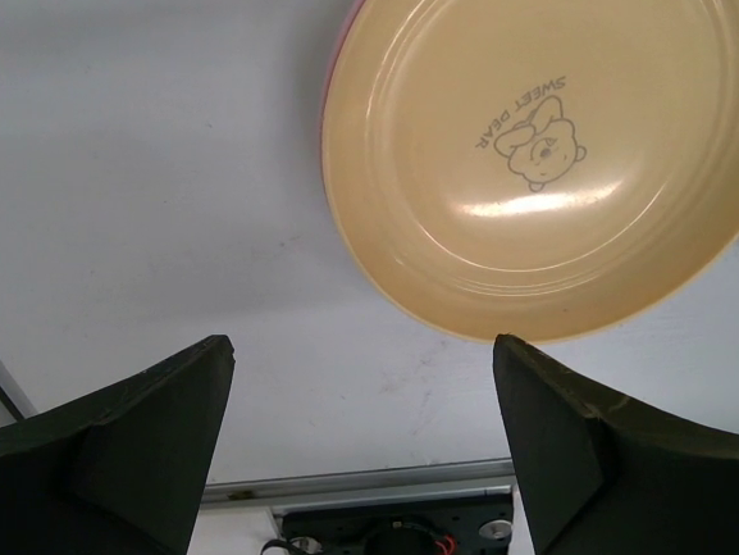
**Which of these is closer to the viewer: the spot at (x=528, y=110) or the spot at (x=206, y=531)?**
spot at (x=528, y=110)

**Does the gap between the lens and the spot at (x=505, y=27) exceed 11 centimeters? Answer yes or no.**
yes

**What is the range offset of the spot at (x=68, y=391) behind the spot at (x=611, y=406)? Give it in centimetres.**
25.3

**is the spot at (x=337, y=165) closer than 30 centimeters to the camera
Answer yes or no.**
yes

**Work out how far the spot at (x=528, y=110) is from the spot at (x=337, y=165). Give it in centimetres.**
9.1

